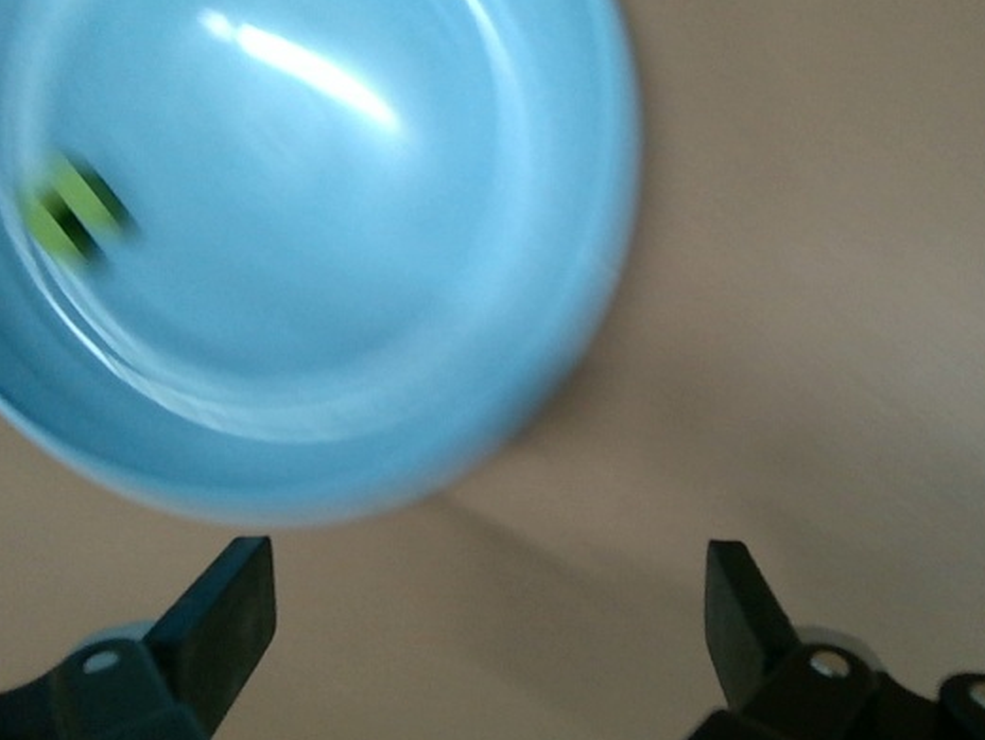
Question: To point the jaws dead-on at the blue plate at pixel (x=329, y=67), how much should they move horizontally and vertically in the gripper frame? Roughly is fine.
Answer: Left: 5 centimeters, up: 12 centimeters

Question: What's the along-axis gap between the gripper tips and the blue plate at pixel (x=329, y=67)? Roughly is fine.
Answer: 5 centimeters

